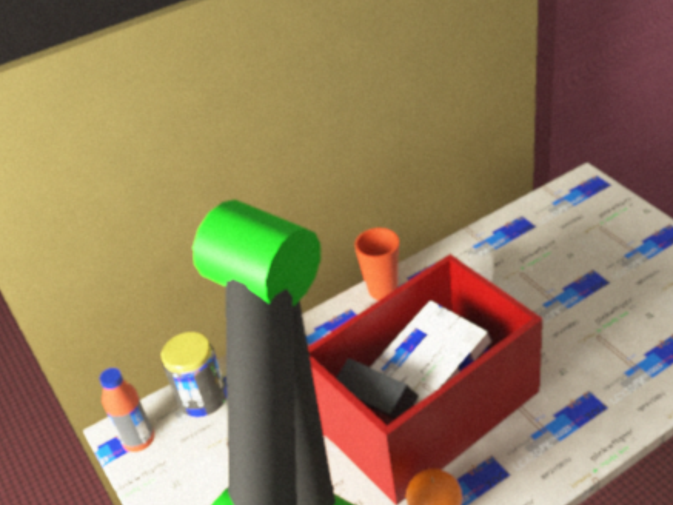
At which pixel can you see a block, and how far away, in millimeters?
(376, 390), 1285 millimeters

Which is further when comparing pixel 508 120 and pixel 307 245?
pixel 508 120

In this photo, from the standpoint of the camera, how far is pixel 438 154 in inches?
72.87

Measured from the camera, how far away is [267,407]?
767 millimetres

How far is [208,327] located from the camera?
1.767m

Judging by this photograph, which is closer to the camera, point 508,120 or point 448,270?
point 448,270

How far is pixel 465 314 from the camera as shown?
1.474 meters

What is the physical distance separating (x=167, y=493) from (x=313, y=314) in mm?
401

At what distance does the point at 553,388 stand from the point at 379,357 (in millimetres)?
290

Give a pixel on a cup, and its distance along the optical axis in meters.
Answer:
[379,267], 1.552 meters

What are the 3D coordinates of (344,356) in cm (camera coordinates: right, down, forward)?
(1.2, 15.7, 137.8)

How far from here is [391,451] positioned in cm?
122.4

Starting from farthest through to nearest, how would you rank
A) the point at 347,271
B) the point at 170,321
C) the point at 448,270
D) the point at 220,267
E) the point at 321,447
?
the point at 347,271 > the point at 170,321 > the point at 448,270 > the point at 321,447 > the point at 220,267

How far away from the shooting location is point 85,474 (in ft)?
8.369

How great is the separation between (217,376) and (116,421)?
6.40 inches

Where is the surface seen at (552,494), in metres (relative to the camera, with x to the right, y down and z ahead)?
(0.309, 0.349, 1.284)

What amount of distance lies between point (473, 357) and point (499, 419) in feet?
0.406

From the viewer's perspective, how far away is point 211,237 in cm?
79.7

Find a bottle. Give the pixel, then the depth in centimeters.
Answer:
[127,411], 138.1 centimeters

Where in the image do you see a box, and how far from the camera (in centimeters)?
(431,350), 134.5 centimeters

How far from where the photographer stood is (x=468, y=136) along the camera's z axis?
6.137 feet
